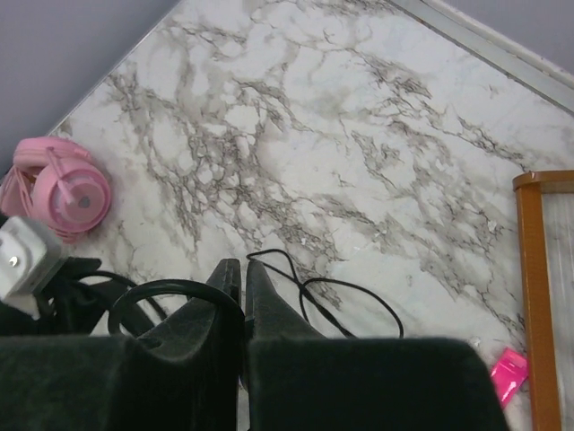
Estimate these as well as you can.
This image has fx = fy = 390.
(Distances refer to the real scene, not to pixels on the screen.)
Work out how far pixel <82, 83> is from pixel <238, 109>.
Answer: 0.339 m
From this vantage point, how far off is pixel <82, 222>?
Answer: 0.532 m
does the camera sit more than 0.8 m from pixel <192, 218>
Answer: No
